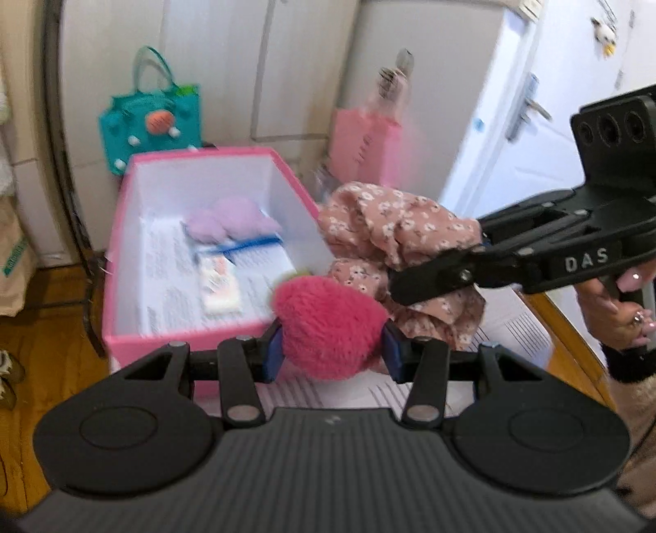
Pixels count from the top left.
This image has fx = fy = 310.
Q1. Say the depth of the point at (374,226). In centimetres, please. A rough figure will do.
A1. Roughly 15 centimeters

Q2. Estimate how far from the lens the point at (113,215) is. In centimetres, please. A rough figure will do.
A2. Roughly 94 centimeters

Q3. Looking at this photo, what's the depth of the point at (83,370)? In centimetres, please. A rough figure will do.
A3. Roughly 73 centimeters

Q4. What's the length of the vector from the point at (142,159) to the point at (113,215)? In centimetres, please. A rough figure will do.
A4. Roughly 83 centimeters

